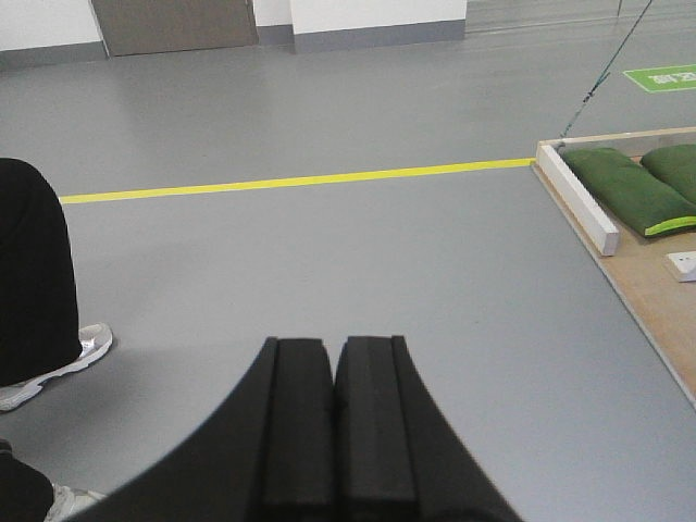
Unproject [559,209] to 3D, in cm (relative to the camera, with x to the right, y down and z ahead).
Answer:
(67.4, -8.4, 163.1)

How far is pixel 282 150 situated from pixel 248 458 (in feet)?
6.81

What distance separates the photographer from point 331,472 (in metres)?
0.09

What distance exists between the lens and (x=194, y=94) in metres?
2.71

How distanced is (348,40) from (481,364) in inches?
90.25

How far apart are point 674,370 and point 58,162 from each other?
2.22 m

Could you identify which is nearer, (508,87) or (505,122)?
(505,122)

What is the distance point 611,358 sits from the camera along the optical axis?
46.28 inches

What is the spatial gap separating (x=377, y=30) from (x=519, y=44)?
75.4 centimetres

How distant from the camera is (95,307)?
4.822 feet

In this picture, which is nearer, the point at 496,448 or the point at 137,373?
the point at 496,448

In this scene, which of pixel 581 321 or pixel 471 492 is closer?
pixel 471 492

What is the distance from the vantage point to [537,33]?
2.97 meters

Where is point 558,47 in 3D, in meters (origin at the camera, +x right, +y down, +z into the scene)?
(1.132, -0.968, 2.762)

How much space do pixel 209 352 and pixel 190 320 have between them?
0.14 metres

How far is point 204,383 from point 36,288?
405 millimetres

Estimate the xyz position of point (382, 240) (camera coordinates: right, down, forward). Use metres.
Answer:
(0.137, 0.011, 1.590)

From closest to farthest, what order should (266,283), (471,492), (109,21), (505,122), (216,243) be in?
(471,492)
(266,283)
(216,243)
(505,122)
(109,21)

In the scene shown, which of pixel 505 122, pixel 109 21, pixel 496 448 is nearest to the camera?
pixel 496 448

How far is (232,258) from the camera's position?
158.9cm

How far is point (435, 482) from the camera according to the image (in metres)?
0.09

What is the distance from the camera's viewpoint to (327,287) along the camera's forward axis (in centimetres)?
144.4

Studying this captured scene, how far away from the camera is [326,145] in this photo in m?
2.13
